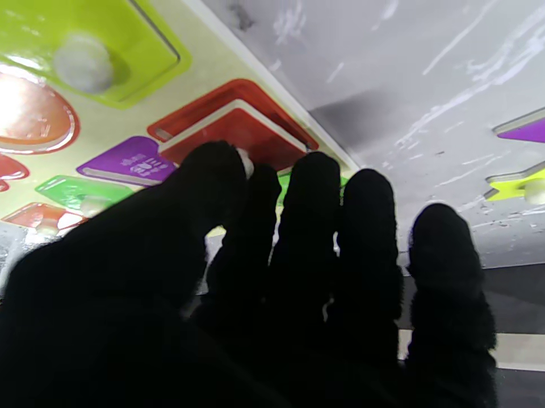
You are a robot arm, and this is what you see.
(1) Now find how far the surface at x=489, y=234 is from the surface at x=187, y=94. No need to be exact.
Solution: 11 inches.
(2) If you stretched a string from the surface at x=349, y=166 straight to the surface at x=242, y=20, how long would it be? No need to be exact.
Solution: 3 inches.
(3) Depth reading at the surface at x=512, y=313? No need to be exact.
Solution: 16 inches.
(4) Depth estimate for the surface at x=412, y=119, please. No need to be exact.
Solution: 5 inches.
(5) is the surface at x=489, y=234 behind the surface at x=187, y=94 depth-wise
Solution: Yes.
(6) Which of the surface at x=349, y=166 or the surface at x=242, y=20 is the shorter distance from the camera?
Solution: The surface at x=242, y=20.
